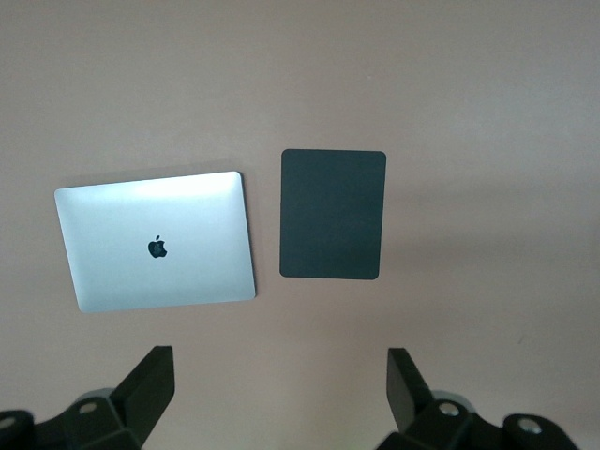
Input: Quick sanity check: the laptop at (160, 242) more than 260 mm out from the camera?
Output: yes
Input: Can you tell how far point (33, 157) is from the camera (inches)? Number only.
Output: 22.8
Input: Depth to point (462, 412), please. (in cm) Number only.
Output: 10.3
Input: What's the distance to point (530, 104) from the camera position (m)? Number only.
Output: 0.555
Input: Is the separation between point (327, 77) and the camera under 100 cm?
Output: yes
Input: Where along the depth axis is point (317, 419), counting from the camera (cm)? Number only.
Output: 65.5
